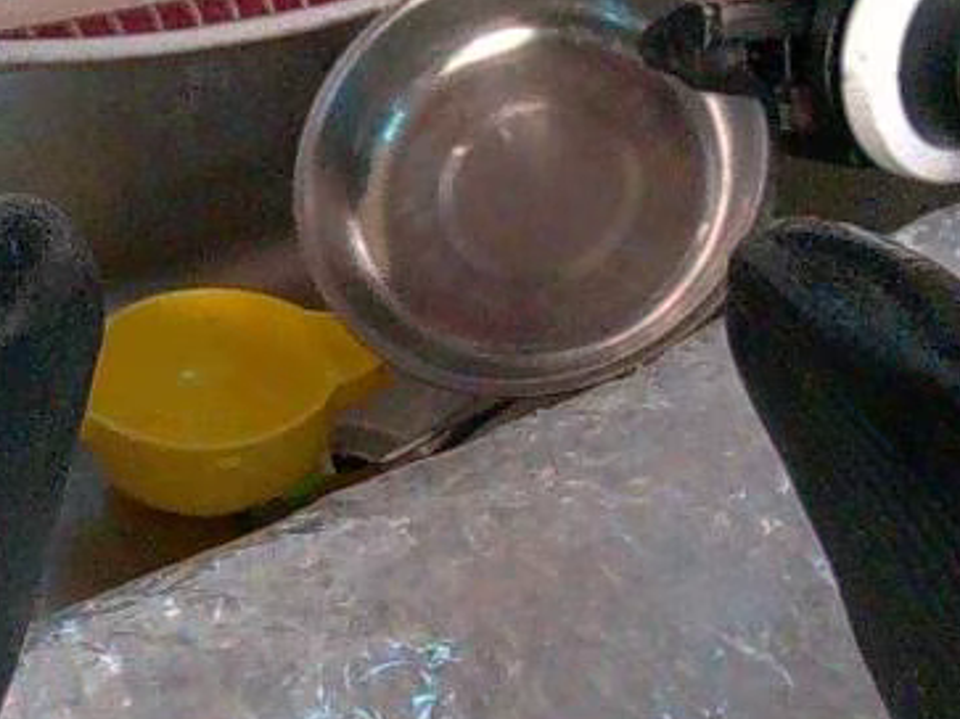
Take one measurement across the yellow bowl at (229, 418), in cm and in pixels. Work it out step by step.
True size ≈ 9.5 cm
Edge pixels: (206, 515), (259, 294)
Apparent size = √((259 − 206)² + (515 − 294)²) = 227 px
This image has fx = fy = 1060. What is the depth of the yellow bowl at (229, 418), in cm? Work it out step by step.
Distance from the camera = focal length × true size ÷ apparent size = 1060 × 9.5 ÷ 227 = 44.4 cm
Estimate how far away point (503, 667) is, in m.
0.136
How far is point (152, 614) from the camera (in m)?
0.135
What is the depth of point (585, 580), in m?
0.148
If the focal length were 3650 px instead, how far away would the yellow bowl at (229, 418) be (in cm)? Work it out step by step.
Distance from the camera = focal length × true size ÷ apparent size = 3650 × 9.5 ÷ 227 = 152.8 cm
